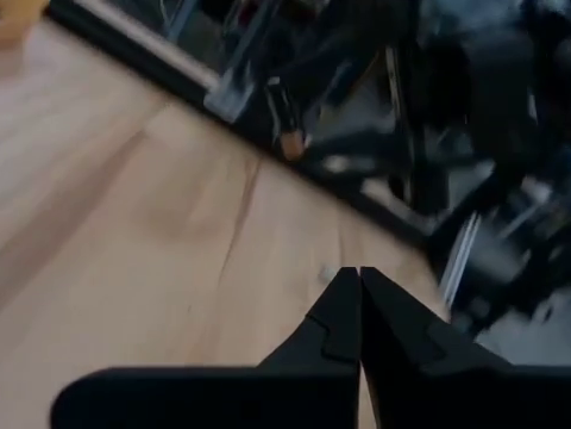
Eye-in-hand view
Comparing the spot at [295, 124] and the spot at [67, 84], the more distant object is the spot at [67, 84].
The spot at [214, 193] and the spot at [418, 47] differ in depth, and the closer of them is the spot at [418, 47].
Of the spot at [383, 58] and the spot at [89, 122], the one farther from the camera is the spot at [89, 122].
The actual distance between the spot at [418, 47] and the spot at [214, 193] is close to 272 mm.
